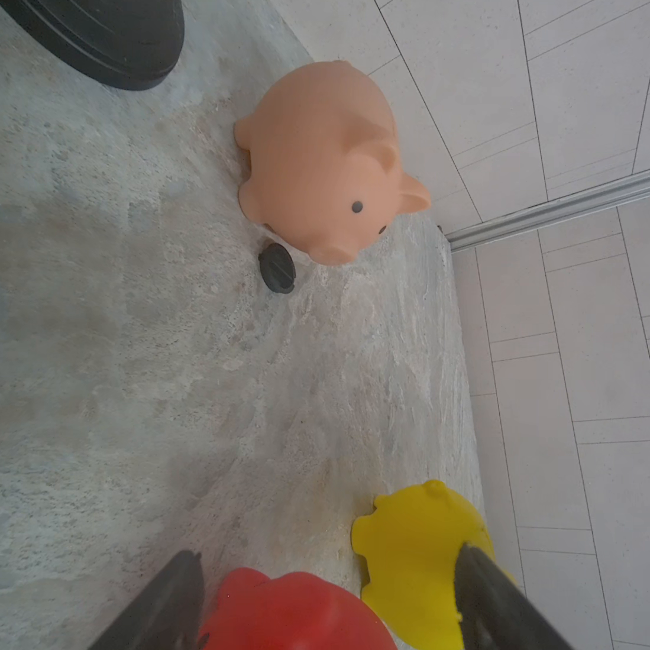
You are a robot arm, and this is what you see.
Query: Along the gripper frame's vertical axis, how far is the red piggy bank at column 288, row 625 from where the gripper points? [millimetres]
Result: 66 mm down
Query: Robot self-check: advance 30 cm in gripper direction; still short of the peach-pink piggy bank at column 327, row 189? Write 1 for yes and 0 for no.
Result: 0
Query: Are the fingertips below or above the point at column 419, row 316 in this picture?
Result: below
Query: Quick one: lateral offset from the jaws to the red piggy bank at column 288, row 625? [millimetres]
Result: 16 mm left
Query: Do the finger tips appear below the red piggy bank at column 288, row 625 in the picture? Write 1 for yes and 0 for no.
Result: 0
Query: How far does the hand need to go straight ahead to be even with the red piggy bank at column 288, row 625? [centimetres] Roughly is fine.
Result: 2 cm
